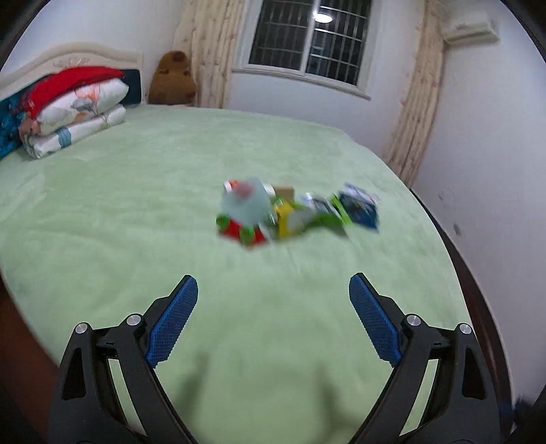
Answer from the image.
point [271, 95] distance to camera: 2011 mm.
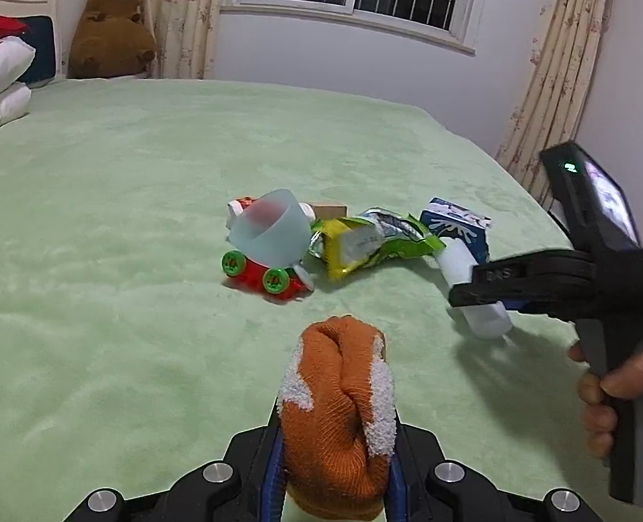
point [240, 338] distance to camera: 251 mm.
